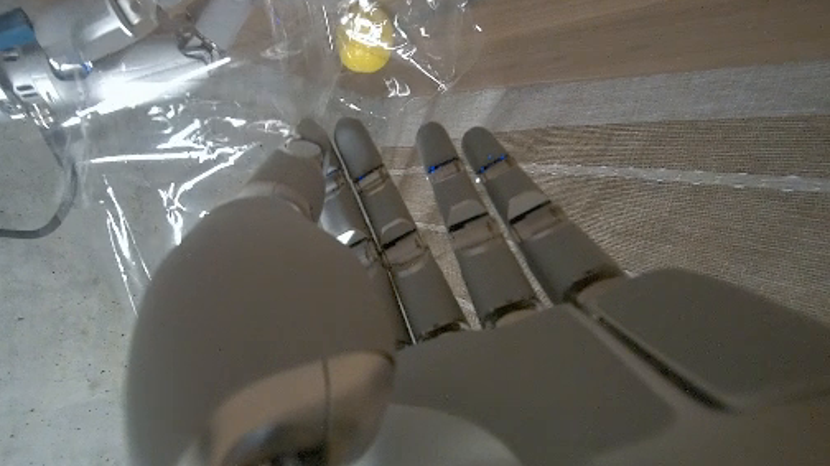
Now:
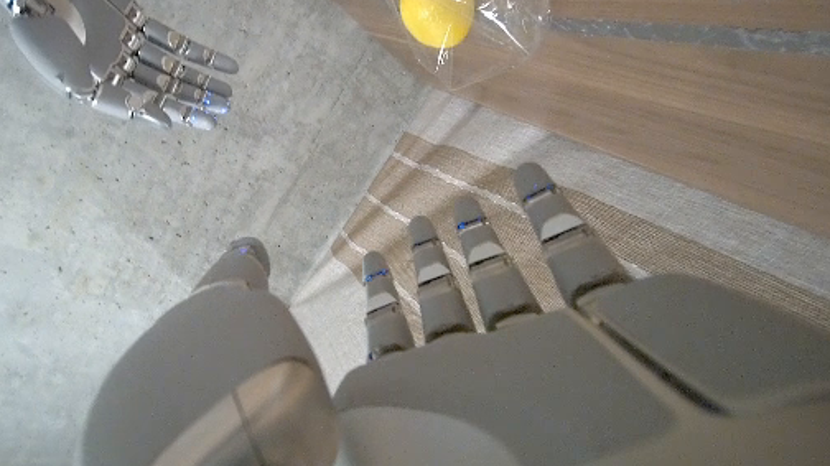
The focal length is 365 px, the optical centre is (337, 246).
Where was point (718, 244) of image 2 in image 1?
[695, 114]
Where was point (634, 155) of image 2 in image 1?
[584, 73]
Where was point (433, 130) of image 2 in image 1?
[406, 135]
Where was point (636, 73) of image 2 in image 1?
[537, 8]
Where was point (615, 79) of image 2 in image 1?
[525, 21]
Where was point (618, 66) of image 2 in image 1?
[520, 10]
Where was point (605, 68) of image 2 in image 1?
[511, 16]
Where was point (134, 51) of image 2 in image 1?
moved
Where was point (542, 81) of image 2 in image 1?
[472, 51]
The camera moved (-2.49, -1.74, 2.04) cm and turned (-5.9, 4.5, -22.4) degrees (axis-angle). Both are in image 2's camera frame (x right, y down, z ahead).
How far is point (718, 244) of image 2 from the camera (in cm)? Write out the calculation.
In image 1: (695, 114)
Lens distortion: small, but non-square pixels can throw off triangulation
Depth ≈ 36.4 cm
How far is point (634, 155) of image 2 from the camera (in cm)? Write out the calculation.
In image 1: (584, 73)
Lens distortion: small, but non-square pixels can throw off triangulation
Depth ≈ 42.4 cm
